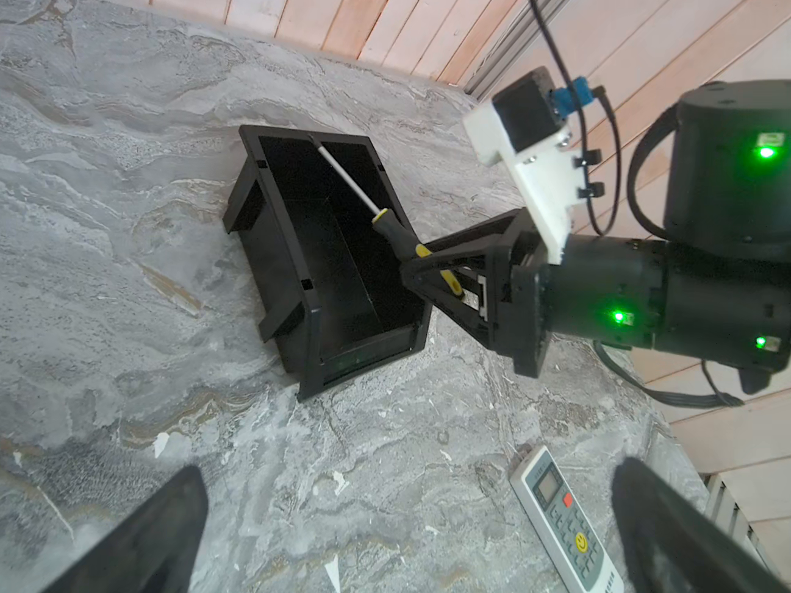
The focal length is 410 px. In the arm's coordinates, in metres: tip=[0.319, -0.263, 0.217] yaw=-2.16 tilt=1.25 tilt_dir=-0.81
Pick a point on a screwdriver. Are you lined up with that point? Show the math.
Screwdriver: pixel (406, 245)
Going straight down, the gripper lands at: (202, 562)
Gap right in the picture ≈ 0.058 m
Gap up in the picture ≈ 0.161 m
Picture right, in the arm's axes = (cos(yaw), sin(yaw)) = (cos(-2.16), sin(-2.16)) = (-0.556, -0.831)
Picture up, in the arm's axes = (-sin(yaw), cos(yaw)) = (0.831, -0.556)
Move = gap right × picture right + gap up × picture up = 0.058 × (-0.556, -0.831) + 0.161 × (0.831, -0.556) = (0.102, -0.138) m
Goal = tip + move = (0.319, -0.263) + (0.102, -0.138) = (0.421, -0.401) m
Distance to move = √(0.102² + (-0.138)²) = 0.172 m
Lined up (within 0.02 m)? 0.172 ≥ 0.02, so no
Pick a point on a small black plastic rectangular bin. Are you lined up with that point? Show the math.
Small black plastic rectangular bin: pixel (345, 319)
Going straight down, the gripper lands at: (202, 562)
Gap right in the picture ≈ 0.064 m
Gap up in the picture ≈ 0.162 m
Picture right, in the arm's axes = (cos(yaw), sin(yaw)) = (cos(-2.16), sin(-2.16)) = (-0.556, -0.831)
Picture up, in the arm's axes = (-sin(yaw), cos(yaw)) = (0.831, -0.556)
Move = gap right × picture right + gap up × picture up = 0.064 × (-0.556, -0.831) + 0.162 × (0.831, -0.556) = (0.099, -0.143) m
Goal = tip + move = (0.319, -0.263) + (0.099, -0.143) = (0.418, -0.406) m
Distance to move = √(0.099² + (-0.143)²) = 0.174 m
Lined up (within 0.02 m)? 0.174 ≥ 0.02, so no
